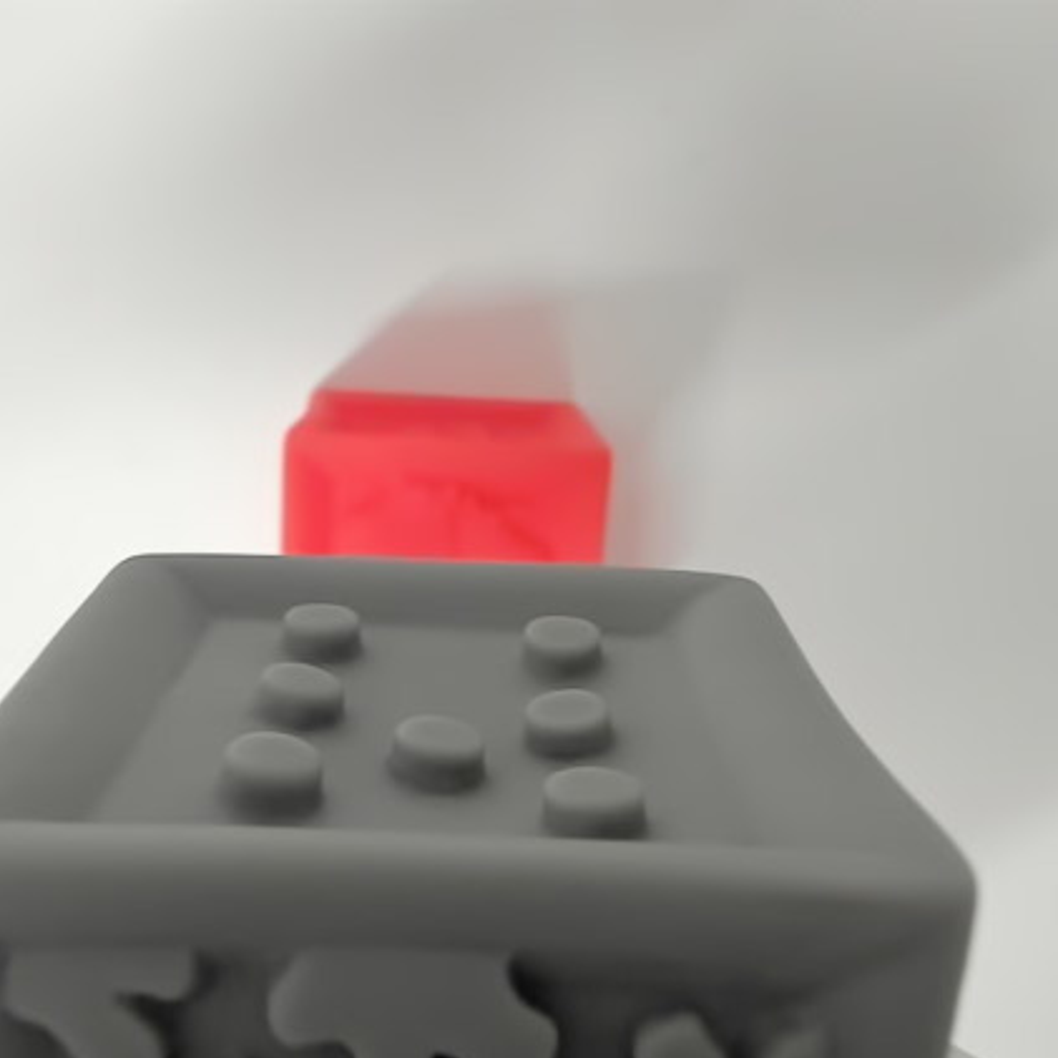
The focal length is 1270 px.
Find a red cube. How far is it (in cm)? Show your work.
Position in the image: (395, 476)
Edge pixels: (285, 470), (609, 481)
Size in the image = √((609 − 285)² + (481 − 470)²) = 324 px
Real size ≈ 5.3 cm
Distance = focal length × real size ÷ size in the image = 1270 × 5.3 ÷ 324 = 20.8 cm
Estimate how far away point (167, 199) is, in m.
0.246
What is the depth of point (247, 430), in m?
0.259
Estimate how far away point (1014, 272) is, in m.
0.248
